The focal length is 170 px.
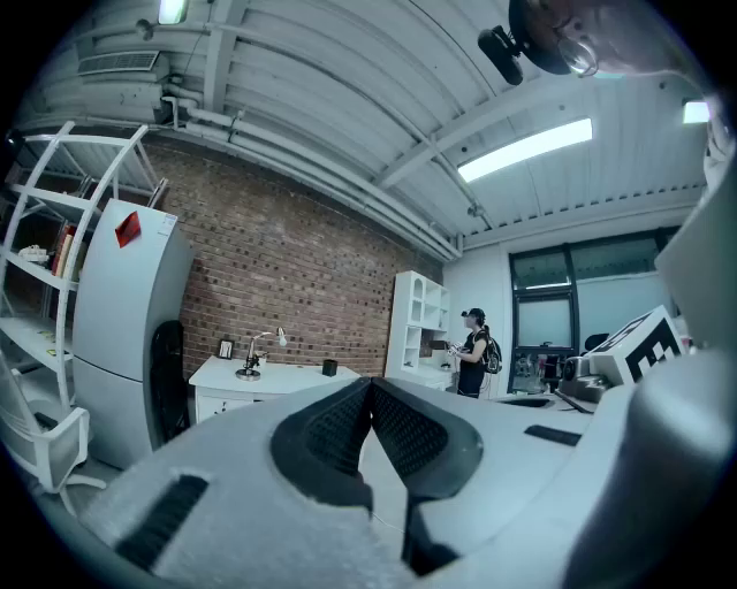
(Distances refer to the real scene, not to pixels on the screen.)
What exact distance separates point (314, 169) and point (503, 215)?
2.558 meters

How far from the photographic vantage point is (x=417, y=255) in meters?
2.642

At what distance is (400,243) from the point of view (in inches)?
95.14

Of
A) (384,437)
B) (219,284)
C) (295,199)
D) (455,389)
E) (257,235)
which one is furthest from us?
(455,389)

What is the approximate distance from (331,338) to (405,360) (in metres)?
0.909

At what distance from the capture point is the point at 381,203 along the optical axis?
1.837 metres

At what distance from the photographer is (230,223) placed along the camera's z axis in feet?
3.863

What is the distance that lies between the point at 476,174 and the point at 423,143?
0.573 meters

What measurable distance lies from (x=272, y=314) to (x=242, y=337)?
12.13 inches

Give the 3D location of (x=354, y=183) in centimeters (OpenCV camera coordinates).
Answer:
(-14.9, -115.8, 162.4)

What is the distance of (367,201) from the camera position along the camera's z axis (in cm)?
176.8

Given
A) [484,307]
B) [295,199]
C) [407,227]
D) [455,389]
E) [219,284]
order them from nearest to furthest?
[219,284], [295,199], [455,389], [407,227], [484,307]

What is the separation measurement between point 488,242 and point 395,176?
1.865 meters

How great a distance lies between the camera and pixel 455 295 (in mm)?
2780

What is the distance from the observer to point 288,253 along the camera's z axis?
147.7 centimetres

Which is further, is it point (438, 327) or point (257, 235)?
point (438, 327)

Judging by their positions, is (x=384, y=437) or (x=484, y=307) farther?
(x=484, y=307)

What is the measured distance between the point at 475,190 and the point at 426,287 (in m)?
1.394

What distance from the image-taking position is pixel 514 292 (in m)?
2.168

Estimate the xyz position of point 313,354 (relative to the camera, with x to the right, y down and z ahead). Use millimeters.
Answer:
(-512, 565, 1545)

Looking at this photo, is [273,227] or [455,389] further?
[455,389]

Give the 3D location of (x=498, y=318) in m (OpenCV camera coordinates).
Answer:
(1.882, 0.339, 2.185)

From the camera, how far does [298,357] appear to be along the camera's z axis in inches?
57.40
